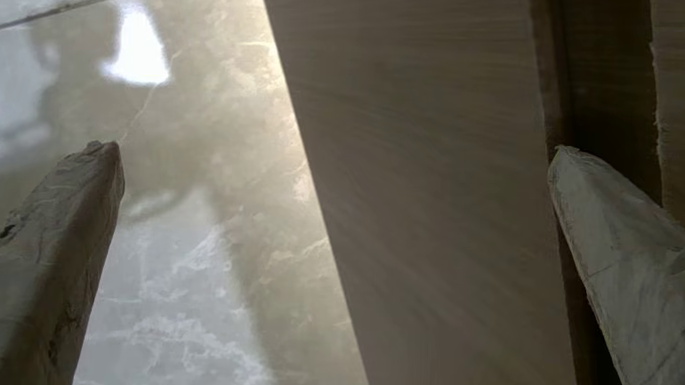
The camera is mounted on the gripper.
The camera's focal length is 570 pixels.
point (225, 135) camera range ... 0.59 m
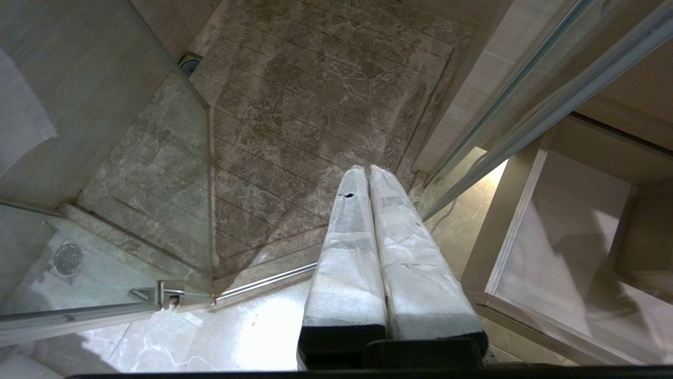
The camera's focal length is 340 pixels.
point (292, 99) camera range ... 1.06 m
